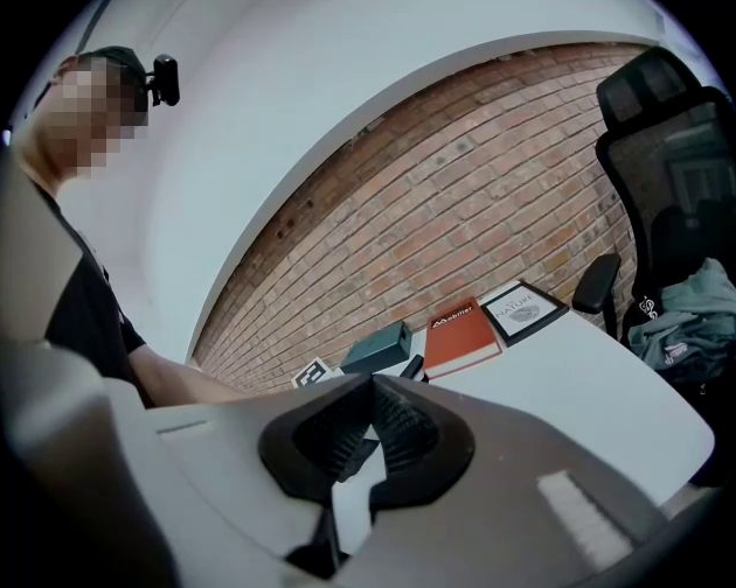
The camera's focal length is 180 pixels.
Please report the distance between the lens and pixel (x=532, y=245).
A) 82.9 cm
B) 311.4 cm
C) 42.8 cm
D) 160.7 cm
C)
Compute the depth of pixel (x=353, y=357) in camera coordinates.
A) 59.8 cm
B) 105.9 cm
A)
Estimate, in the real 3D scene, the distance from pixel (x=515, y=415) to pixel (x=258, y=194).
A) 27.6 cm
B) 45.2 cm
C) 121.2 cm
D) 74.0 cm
D)
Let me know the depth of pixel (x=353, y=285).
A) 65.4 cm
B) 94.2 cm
A)
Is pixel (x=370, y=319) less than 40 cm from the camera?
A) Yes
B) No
B)
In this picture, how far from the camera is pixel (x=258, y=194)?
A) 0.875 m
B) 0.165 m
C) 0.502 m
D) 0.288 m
C)
